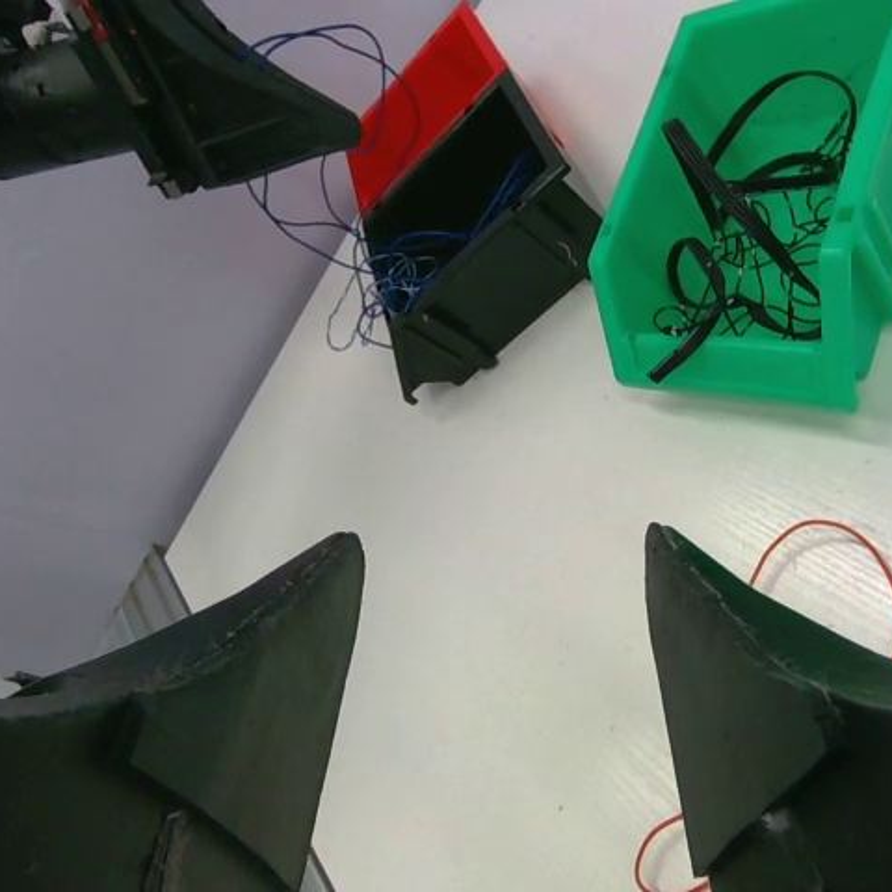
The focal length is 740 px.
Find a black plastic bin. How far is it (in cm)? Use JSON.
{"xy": [497, 279], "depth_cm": 42.8}
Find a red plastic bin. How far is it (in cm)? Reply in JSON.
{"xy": [459, 64], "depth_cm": 52.0}
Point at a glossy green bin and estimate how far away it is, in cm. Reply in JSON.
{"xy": [889, 47], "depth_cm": 27.1}
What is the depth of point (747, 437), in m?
0.344
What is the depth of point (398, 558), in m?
0.477
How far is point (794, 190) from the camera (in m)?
0.331
